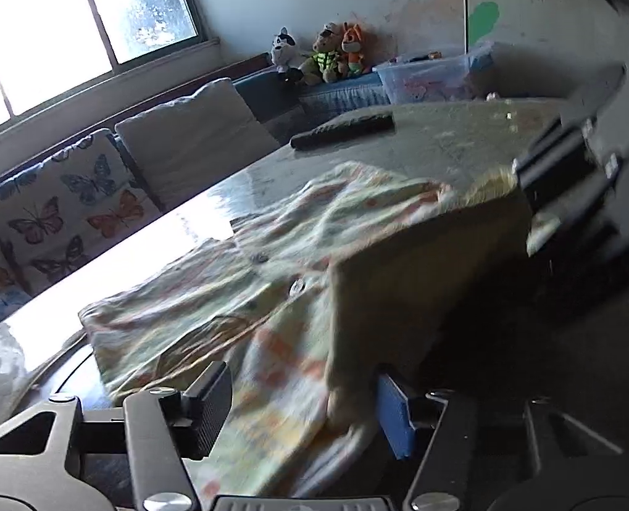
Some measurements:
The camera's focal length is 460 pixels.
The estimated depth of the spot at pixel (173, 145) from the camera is 1.79 m.
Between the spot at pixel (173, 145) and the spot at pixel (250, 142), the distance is 0.34 m.
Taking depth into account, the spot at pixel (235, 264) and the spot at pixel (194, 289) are 0.04 m apart.
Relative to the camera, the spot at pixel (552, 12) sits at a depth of 1.31 m.
